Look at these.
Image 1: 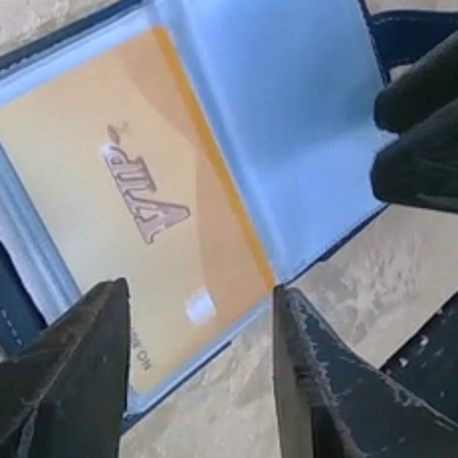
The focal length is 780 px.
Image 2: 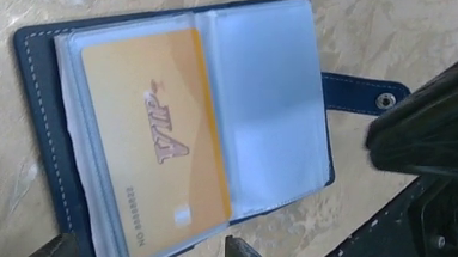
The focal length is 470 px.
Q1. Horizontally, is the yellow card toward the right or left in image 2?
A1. left

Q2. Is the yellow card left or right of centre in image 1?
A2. left

